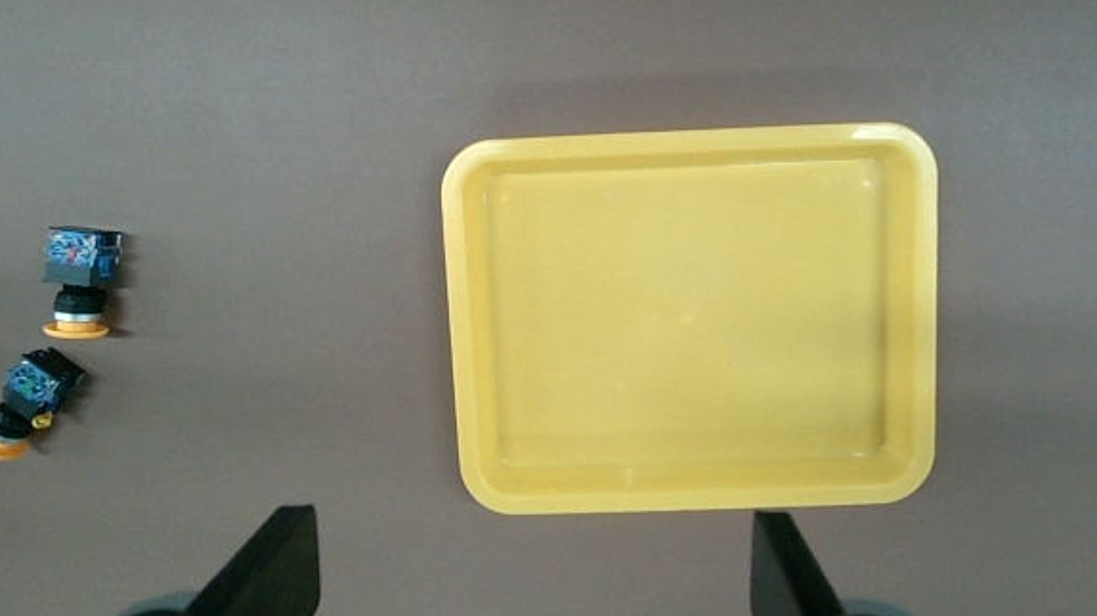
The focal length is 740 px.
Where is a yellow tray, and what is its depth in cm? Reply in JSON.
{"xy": [694, 310], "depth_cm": 53.1}
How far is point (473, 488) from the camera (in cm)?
52.4
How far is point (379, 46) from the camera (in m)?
0.519
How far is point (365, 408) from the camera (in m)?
0.547
